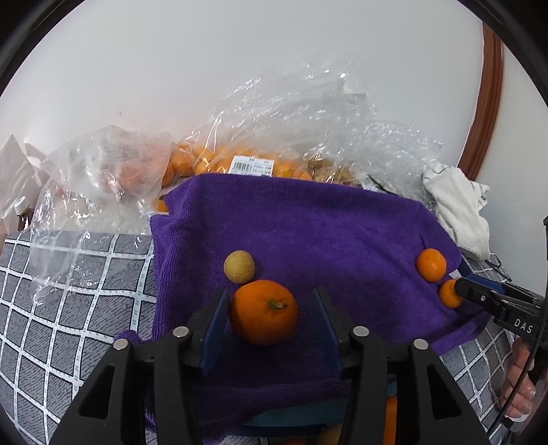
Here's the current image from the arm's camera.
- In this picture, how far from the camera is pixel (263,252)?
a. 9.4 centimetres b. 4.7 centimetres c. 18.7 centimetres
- c.
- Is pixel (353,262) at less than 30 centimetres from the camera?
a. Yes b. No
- a.
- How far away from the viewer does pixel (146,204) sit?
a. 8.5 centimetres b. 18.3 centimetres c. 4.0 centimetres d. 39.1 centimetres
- b.
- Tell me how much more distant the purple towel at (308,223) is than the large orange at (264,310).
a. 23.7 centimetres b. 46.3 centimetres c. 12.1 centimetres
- c.
